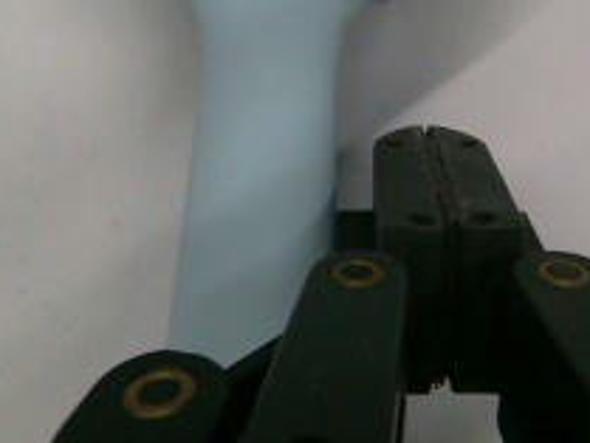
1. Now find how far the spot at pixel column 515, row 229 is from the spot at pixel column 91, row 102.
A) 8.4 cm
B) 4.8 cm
A)
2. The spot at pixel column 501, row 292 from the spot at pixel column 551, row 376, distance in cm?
1.5 cm.
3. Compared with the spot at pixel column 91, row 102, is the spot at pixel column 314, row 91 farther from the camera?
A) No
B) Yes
A)
